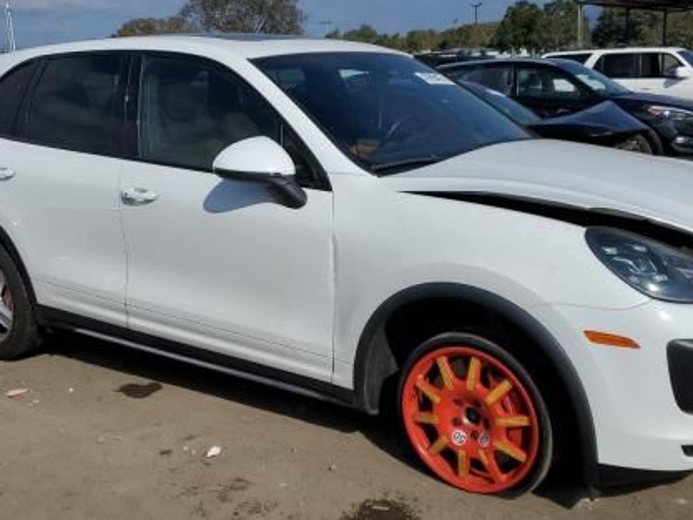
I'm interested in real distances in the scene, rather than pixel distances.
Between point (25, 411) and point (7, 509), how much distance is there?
1.06 meters

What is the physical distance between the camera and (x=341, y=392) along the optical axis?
370cm

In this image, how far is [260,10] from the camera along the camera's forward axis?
133 ft

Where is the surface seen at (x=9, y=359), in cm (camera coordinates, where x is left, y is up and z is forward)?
(200, -59, 523)

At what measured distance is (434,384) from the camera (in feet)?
11.6

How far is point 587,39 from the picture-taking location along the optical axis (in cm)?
5249

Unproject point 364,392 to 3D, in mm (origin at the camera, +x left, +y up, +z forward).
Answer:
(-75, -549, 3640)

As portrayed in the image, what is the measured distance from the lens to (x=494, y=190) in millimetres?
3300

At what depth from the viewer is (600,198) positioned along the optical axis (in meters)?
3.24

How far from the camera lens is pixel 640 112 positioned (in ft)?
36.3

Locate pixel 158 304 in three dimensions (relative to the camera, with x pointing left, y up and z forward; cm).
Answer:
(89, -21, 420)

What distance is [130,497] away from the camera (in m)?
3.63

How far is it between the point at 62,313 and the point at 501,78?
8798mm

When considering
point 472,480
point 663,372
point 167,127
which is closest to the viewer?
point 663,372

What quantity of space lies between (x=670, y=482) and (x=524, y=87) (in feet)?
30.3

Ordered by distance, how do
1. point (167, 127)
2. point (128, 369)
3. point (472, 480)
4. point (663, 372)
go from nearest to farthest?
point (663, 372)
point (472, 480)
point (167, 127)
point (128, 369)

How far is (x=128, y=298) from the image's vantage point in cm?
432

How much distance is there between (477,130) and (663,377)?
5.79 ft

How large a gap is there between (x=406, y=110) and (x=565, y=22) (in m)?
56.1

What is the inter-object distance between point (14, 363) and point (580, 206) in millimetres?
3582

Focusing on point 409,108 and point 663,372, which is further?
point 409,108

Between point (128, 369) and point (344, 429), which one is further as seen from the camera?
point (128, 369)

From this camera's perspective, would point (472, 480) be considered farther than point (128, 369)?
No
